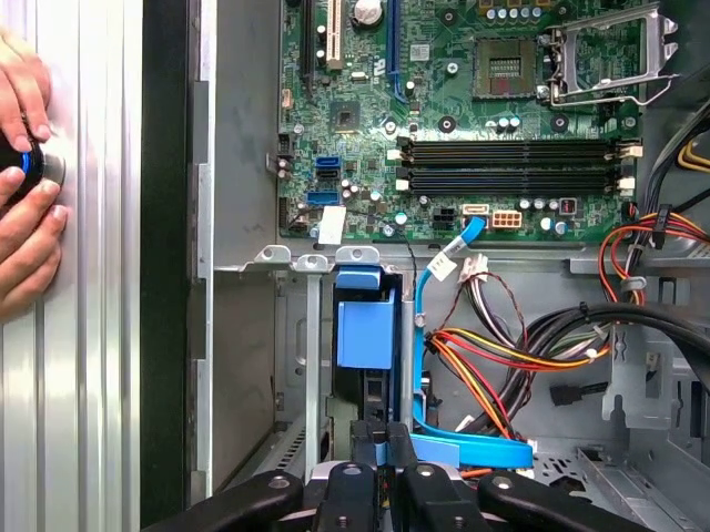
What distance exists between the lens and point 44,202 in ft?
1.125

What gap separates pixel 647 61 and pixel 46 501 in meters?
0.557

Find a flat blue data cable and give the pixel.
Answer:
[466, 449]

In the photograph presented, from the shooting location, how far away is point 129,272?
1.173ft

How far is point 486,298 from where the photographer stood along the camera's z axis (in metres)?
0.310

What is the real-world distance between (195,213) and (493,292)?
21.6 cm

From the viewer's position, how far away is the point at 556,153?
290 millimetres

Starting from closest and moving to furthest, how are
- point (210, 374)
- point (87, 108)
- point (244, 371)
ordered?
point (210, 374), point (244, 371), point (87, 108)

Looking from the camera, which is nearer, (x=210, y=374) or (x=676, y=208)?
(x=210, y=374)

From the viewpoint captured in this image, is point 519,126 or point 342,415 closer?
point 342,415

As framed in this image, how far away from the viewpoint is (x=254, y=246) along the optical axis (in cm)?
28.3

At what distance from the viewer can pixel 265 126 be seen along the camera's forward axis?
298 millimetres

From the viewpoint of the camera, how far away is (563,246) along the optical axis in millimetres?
304

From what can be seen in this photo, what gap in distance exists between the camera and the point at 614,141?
280mm

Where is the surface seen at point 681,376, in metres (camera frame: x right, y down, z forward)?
(0.219, 0.070, 0.291)

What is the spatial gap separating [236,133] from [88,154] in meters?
0.187

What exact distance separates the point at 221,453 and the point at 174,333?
90mm

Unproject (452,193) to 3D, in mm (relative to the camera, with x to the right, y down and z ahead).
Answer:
(66, -54, 300)
